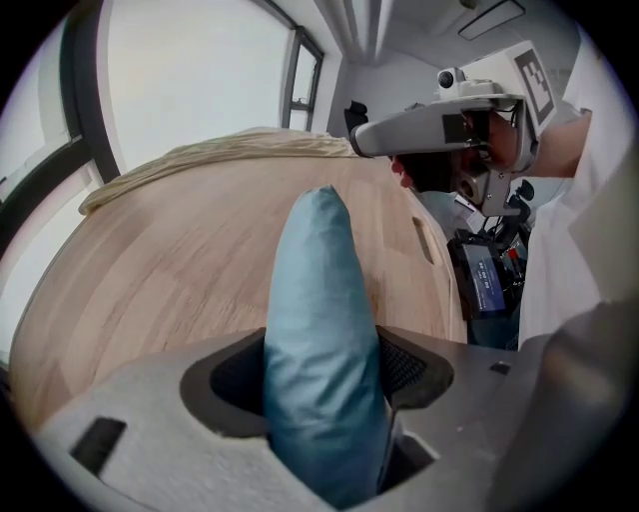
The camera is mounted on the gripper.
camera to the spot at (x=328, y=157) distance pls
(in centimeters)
40.9
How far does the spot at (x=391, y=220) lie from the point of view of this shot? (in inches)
9.5
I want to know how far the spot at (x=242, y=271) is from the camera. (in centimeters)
13.7
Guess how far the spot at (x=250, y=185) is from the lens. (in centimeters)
23.0
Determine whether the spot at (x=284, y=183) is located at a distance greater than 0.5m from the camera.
no
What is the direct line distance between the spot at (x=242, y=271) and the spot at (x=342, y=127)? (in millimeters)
3074
